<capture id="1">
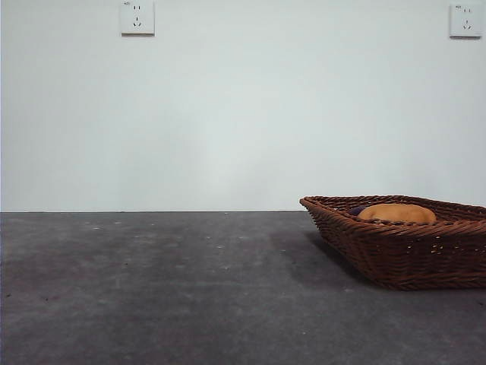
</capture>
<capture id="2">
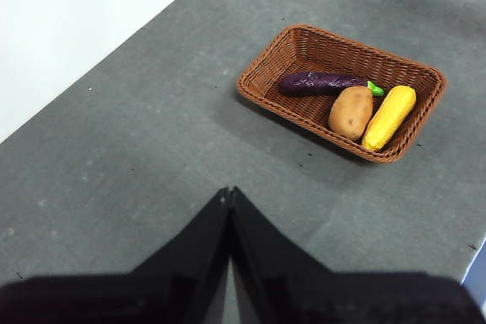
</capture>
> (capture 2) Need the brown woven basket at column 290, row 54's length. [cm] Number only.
28.7
